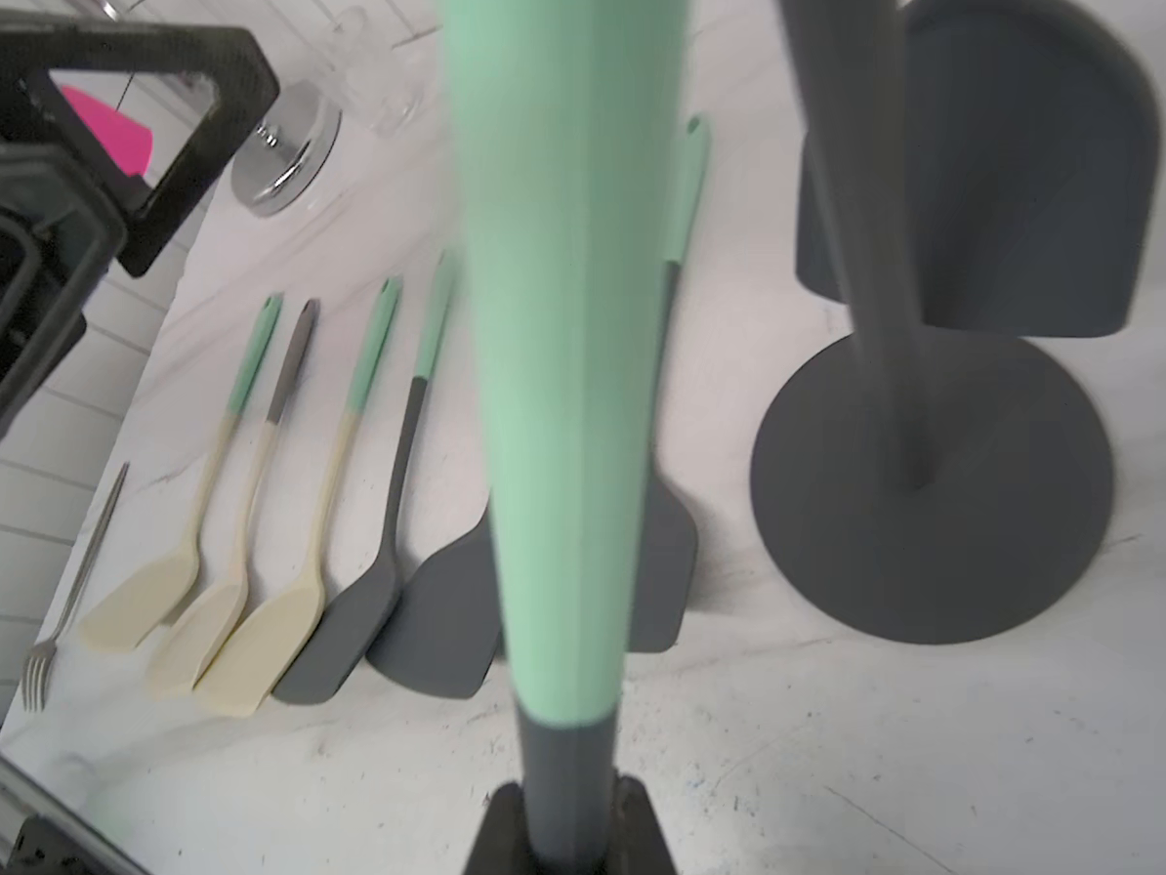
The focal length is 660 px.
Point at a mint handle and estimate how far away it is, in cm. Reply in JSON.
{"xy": [270, 312], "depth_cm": 61.3}
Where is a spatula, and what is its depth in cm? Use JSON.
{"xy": [145, 597], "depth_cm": 52.6}
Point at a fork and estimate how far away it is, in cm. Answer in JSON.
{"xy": [35, 674], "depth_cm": 61.7}
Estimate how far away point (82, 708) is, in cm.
56.7
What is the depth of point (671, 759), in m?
0.304
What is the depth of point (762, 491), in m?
0.321
